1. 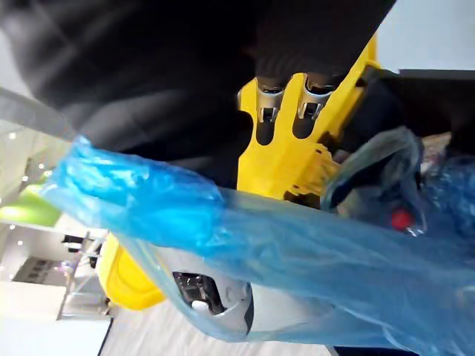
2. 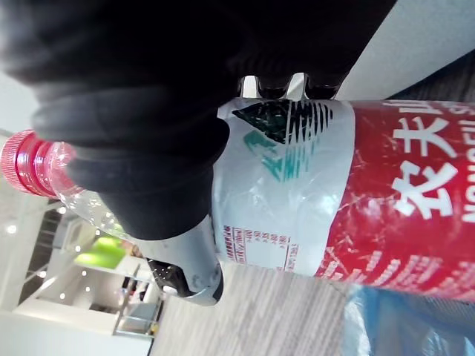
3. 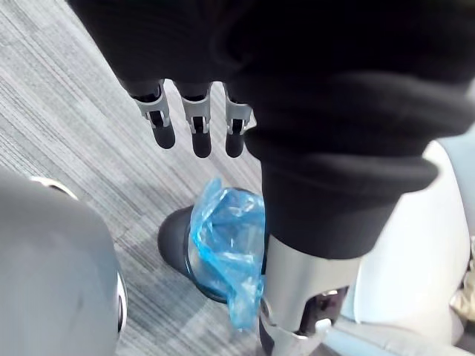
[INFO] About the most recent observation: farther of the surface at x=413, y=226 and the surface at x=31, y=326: The surface at x=413, y=226
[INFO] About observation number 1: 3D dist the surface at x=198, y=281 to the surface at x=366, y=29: 0.095 meters
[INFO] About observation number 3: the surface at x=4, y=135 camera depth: 0.427 meters
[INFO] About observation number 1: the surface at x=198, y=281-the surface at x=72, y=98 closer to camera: The surface at x=72, y=98
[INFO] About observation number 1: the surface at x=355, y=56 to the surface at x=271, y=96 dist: 0.066 meters
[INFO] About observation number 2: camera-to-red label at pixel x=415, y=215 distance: 0.063 meters
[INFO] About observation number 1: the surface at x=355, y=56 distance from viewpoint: 0.067 meters
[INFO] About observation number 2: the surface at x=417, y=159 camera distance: 0.063 meters
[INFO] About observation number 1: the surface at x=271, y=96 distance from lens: 0.130 meters
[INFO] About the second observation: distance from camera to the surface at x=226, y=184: 0.075 meters
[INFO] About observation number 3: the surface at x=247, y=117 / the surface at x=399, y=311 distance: 0.524 meters
